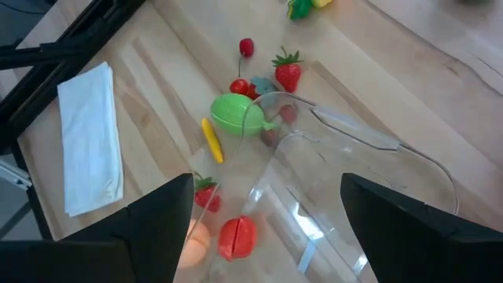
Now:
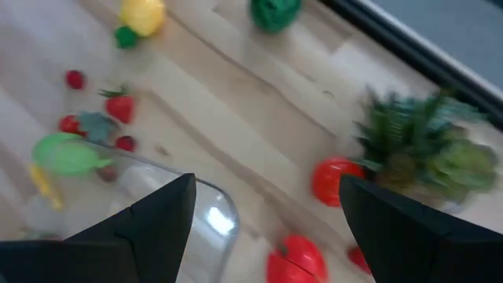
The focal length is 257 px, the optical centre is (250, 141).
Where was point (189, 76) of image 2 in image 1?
[361, 50]
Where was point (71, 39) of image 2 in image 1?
[246, 11]
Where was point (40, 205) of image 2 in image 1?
[205, 157]
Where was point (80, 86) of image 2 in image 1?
[251, 54]
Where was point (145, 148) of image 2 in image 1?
[306, 118]
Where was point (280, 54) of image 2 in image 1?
[484, 27]
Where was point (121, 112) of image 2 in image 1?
[288, 80]
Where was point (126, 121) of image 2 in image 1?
[291, 90]
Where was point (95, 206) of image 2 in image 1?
[252, 167]
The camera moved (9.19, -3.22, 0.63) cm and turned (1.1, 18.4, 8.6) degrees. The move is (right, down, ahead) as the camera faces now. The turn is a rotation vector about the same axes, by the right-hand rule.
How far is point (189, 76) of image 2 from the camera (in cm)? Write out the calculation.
Same point in image 1: (361, 50)
Lens distortion: small
With the camera's turn undone = (361, 50) rotated by (-1.1, -18.4, -8.6) degrees = (259, 53)
Disparity in x = 259 - 189 = 70 px
Pixels from centre = 259 - 250 = 9 px
Depth = (focal length × move right - pixels from centre × move ahead) / disparity = (257 × 9.19 - 9 × 0.63) / 70 = (2361.83 - 5.67) / 70 = 2356.16 / 70 = 33.7 cm
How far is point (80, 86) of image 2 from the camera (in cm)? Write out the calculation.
Same point in image 1: (251, 54)
Lens distortion: small
With the camera's turn undone = (251, 54) rotated by (-1.1, -18.4, -8.6) degrees = (152, 62)
Disparity in x = 152 - 80 = 72 px
Pixels from centre = 152 - 250 = -98 px
Depth = (focal length × move right - pixels from centre × move ahead) / disparity = (257 × 9.19 - (-98) × 0.63) / 72 = (2361.83 - (-61.74)) / 72 = 2423.57 / 72 = 33.7 cm
